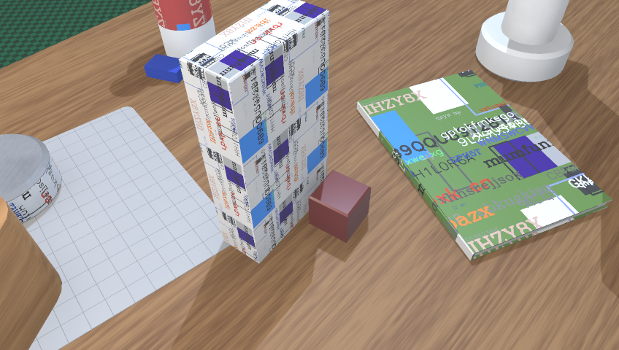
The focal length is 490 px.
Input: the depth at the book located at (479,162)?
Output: 42.6 centimeters
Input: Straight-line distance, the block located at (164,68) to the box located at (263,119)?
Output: 27.7 centimeters
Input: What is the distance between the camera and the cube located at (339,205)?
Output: 36.4 centimeters
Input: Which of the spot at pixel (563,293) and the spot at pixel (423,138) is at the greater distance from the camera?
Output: the spot at pixel (423,138)
